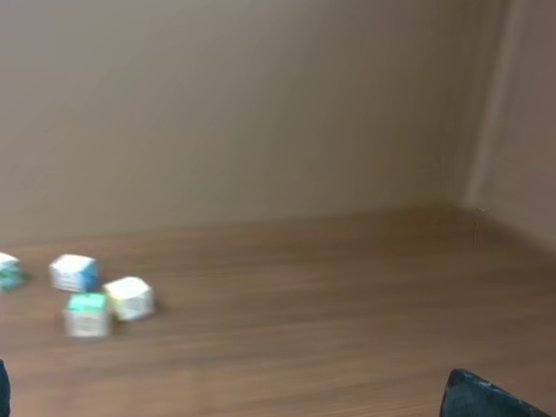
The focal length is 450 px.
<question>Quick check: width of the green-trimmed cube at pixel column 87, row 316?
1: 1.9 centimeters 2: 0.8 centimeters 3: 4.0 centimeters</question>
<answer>3</answer>
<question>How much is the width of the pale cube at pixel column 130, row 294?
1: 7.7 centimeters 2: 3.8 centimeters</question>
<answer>2</answer>
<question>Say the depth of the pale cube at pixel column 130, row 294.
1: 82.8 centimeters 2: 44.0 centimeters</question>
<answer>2</answer>
